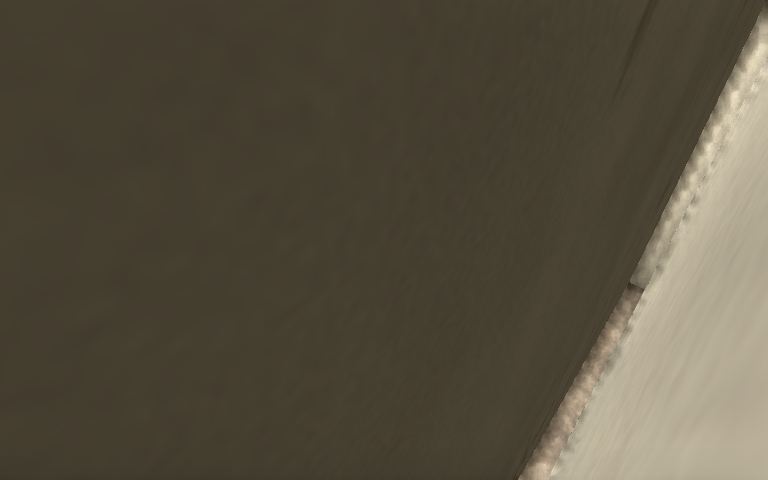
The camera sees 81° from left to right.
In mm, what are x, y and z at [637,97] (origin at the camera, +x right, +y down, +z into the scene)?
(272, -153, 487)

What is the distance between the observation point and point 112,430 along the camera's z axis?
0.367 feet

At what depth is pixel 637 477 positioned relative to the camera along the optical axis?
8.1cm

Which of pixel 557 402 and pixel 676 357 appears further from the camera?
pixel 557 402

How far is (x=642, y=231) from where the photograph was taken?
1.700 metres

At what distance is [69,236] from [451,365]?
29.1cm

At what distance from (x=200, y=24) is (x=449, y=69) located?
0.329 feet

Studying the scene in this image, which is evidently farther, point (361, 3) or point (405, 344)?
point (405, 344)

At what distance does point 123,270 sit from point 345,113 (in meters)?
0.071

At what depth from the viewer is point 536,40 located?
0.711 feet

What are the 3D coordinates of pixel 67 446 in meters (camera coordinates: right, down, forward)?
(-0.072, 0.047, 0.104)

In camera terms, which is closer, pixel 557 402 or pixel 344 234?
pixel 344 234

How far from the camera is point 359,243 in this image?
0.166 m

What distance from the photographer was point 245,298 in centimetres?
13.0

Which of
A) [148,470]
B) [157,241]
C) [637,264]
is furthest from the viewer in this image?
[637,264]

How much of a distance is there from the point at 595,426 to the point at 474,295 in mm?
120

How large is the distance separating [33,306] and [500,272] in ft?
0.972

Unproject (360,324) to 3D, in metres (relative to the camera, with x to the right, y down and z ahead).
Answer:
(-0.010, 0.036, 0.194)

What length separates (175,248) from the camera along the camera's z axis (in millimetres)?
105

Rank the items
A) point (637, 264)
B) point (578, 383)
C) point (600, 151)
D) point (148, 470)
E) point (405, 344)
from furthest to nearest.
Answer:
1. point (637, 264)
2. point (578, 383)
3. point (600, 151)
4. point (405, 344)
5. point (148, 470)

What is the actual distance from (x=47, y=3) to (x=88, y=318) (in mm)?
59

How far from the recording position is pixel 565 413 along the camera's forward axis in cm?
227.3

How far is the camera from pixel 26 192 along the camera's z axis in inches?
3.02
